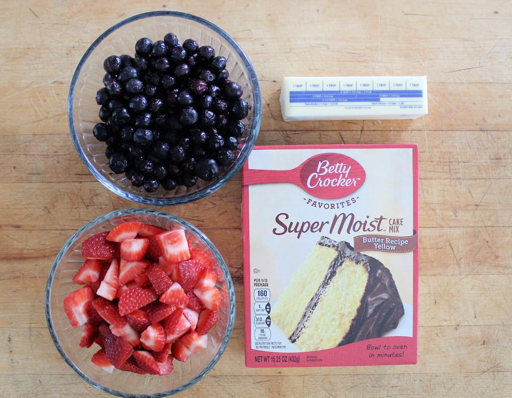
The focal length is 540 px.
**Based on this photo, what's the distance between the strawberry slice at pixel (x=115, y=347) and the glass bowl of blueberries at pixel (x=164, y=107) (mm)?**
Approximately 187mm.

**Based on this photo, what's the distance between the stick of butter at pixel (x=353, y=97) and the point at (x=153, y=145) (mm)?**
Approximately 173mm.

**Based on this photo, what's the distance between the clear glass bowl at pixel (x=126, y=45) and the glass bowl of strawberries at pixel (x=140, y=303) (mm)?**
Approximately 210mm.

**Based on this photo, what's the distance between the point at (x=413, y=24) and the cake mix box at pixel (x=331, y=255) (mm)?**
Approximately 219mm.

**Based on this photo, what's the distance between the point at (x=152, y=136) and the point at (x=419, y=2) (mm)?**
Approximately 271mm.

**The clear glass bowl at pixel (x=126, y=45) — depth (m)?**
The camera is 0.443m from the clear glass bowl at pixel (x=126, y=45).

